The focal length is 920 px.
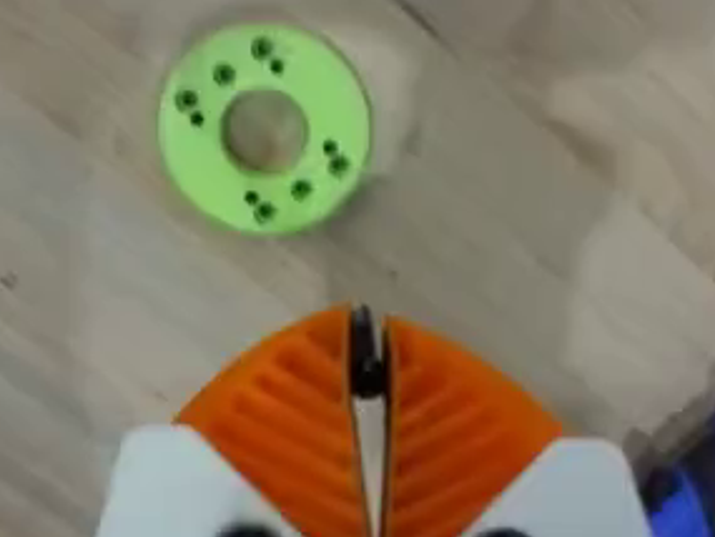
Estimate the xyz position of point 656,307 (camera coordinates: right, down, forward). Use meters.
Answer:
(0.140, 0.018, 0.431)

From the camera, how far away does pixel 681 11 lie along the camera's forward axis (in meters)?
0.40

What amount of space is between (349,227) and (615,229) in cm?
12.1

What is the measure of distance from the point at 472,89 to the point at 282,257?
0.11 metres

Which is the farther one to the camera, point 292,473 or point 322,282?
point 322,282

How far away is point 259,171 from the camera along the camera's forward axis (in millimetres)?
398

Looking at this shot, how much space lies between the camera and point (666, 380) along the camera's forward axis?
43.9cm

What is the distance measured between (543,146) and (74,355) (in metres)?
0.24

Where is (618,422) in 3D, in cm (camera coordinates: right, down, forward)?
(12.7, 7.5, 44.4)

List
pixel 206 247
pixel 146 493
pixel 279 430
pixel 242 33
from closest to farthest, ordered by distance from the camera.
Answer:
pixel 146 493 < pixel 279 430 < pixel 242 33 < pixel 206 247

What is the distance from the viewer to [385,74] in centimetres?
40.2

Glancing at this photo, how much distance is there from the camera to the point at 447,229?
419mm

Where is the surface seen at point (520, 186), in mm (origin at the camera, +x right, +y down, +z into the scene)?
(73, -37, 415)

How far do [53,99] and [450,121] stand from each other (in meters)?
0.17

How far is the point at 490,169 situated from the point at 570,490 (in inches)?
11.23

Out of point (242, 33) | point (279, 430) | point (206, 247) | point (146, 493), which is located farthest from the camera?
point (206, 247)

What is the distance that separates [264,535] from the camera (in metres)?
0.14

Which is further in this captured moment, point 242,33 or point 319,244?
point 319,244

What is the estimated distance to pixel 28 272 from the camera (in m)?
0.42

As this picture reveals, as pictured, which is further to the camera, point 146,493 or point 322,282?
point 322,282

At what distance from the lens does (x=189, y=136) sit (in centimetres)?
38.7

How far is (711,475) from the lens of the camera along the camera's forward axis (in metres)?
0.42

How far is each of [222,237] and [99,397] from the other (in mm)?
99
